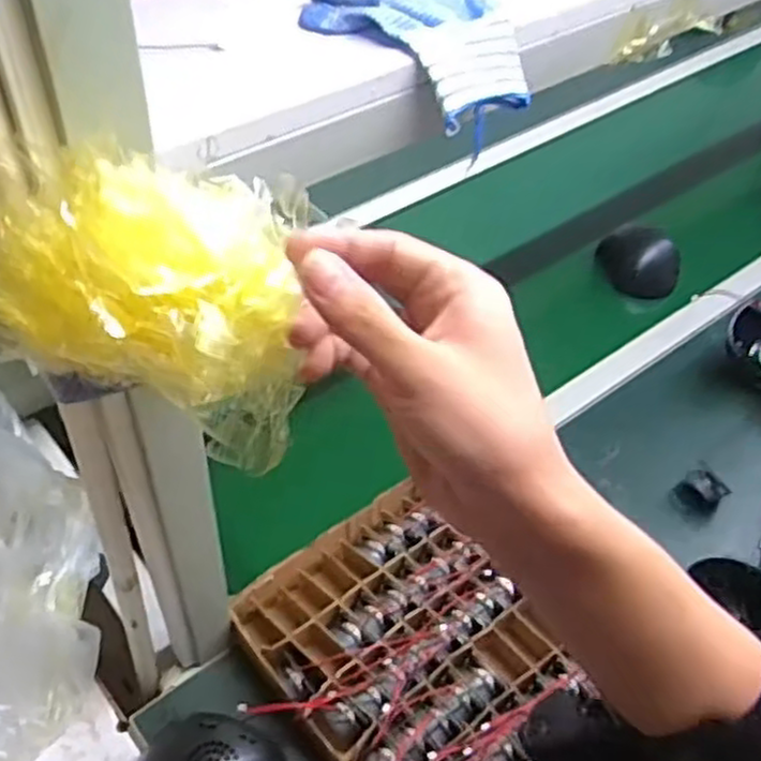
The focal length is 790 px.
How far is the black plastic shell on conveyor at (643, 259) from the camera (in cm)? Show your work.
Opposite edges: (594, 261), (681, 261)
Actual size ≈ 12.2 cm
Size in the image = 681 − 594 = 87 px
Distance from the camera = focal length × actual size / size in the image = 790 × 12.2 / 87 = 110.8 cm
